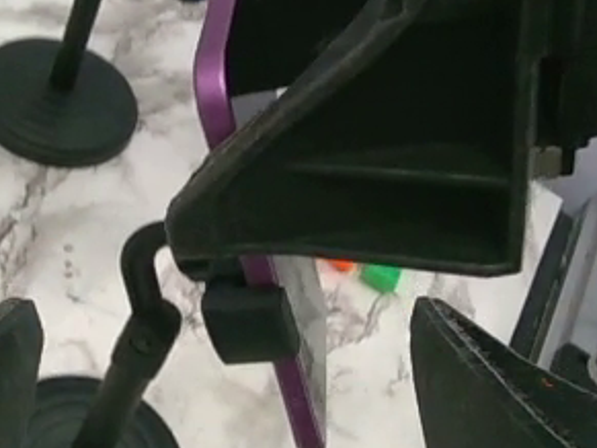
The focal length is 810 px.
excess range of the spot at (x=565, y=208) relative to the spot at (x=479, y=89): 0.607 m.
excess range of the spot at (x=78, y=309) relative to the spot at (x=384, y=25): 0.307 m.
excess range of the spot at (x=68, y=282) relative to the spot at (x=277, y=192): 0.283 m.
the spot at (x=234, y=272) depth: 0.223 m.
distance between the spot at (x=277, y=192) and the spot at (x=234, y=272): 0.048 m.
